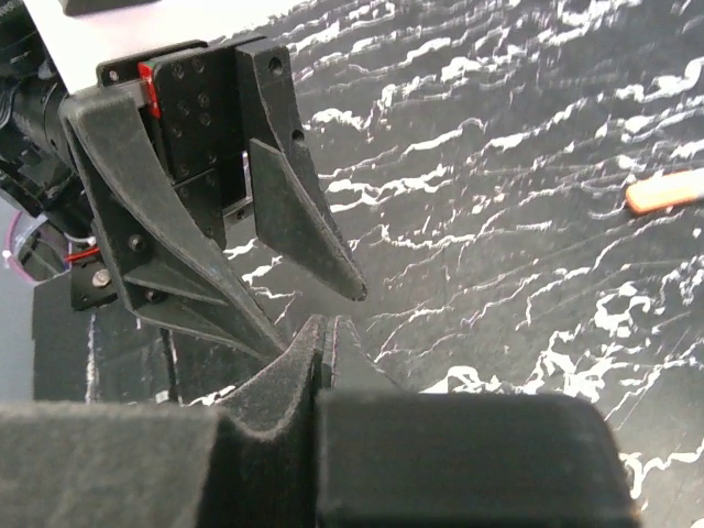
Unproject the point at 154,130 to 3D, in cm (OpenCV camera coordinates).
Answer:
(-7.9, -5.3, 19.0)

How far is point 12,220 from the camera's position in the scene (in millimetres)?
537

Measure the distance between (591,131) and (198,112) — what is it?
0.365 metres

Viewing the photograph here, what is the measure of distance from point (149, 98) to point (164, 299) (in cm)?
8.7

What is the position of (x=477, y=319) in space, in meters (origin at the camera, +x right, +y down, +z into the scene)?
(0.093, 0.041, 0.353)

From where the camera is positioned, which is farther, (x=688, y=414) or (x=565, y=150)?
(x=565, y=150)

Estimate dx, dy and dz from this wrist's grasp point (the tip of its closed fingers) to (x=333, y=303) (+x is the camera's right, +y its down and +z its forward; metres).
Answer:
(-0.007, 0.013, 0.238)

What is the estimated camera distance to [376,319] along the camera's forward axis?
37.2 cm

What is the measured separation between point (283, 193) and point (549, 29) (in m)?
0.442

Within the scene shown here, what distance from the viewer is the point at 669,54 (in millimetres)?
457

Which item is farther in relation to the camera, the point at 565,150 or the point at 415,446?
the point at 565,150

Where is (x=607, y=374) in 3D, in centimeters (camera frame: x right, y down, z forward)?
(16.9, 7.3, 31.2)

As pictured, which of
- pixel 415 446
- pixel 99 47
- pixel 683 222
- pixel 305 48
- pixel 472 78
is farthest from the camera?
pixel 305 48

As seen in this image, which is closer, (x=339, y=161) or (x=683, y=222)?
(x=683, y=222)

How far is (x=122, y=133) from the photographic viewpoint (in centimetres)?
16.2

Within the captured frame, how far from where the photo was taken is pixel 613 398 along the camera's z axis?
0.996 feet

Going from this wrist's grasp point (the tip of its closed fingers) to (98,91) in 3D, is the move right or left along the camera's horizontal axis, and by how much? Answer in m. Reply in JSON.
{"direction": "left", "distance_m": 0.079}

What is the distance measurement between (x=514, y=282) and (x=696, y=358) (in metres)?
0.125

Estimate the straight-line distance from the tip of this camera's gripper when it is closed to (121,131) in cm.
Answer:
9.6

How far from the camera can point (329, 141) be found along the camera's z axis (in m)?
0.494

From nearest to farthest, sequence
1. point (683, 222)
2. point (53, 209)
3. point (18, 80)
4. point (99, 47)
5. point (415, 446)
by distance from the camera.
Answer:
1. point (415, 446)
2. point (99, 47)
3. point (18, 80)
4. point (683, 222)
5. point (53, 209)

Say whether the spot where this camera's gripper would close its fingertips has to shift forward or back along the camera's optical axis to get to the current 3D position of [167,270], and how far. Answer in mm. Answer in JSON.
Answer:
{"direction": "forward", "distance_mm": 54}

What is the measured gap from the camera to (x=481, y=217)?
15.81 inches

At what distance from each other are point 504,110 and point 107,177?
0.399 m

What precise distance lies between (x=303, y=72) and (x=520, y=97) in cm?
25.5

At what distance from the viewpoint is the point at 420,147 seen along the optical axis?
1.510 ft

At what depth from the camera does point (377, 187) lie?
1.462 ft
